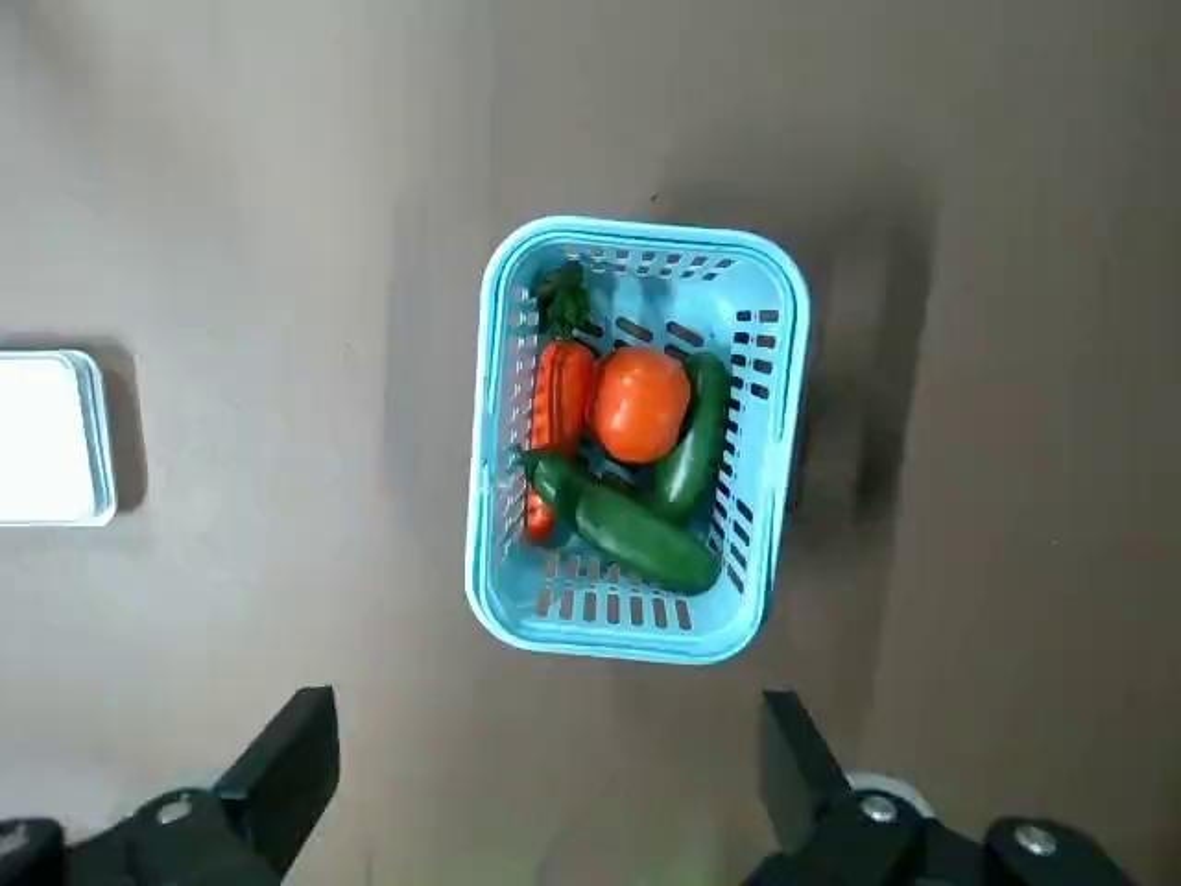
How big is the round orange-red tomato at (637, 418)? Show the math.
Physical size ≈ 8.8 cm
Endpoints: (626, 463), (656, 349)
Size in pixels = √((656 - 626)² + (463 - 349)²) = 118 px
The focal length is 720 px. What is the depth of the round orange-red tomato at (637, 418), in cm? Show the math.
Depth = focal length · physical size / size in pixels = 720 · 8.8 / 118 = 53.7 cm
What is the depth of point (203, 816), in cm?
9.6
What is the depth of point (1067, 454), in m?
0.594
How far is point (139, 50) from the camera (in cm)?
55.5
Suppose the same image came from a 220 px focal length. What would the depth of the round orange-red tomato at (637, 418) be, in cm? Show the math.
Depth = focal length · physical size / size in pixels = 220 · 8.8 / 118 = 16.4 cm
